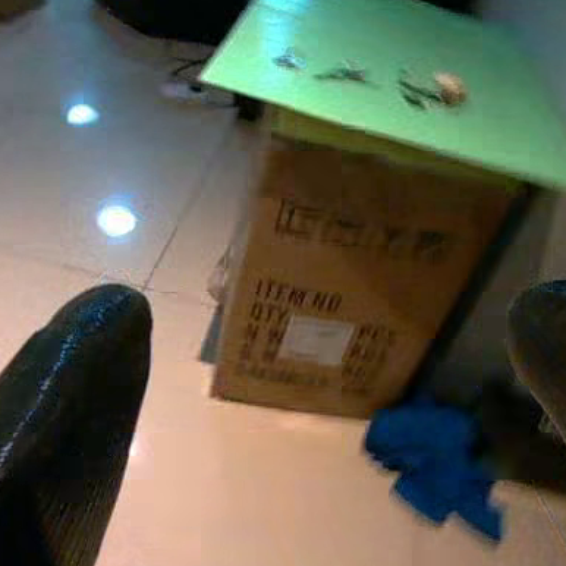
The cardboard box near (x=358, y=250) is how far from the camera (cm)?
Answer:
Around 78.7 cm
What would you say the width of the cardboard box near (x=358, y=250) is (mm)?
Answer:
Around 319 mm
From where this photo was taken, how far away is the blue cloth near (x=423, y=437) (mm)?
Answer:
Around 936 mm
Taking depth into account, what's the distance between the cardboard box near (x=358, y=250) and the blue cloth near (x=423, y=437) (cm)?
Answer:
Around 35.0 cm
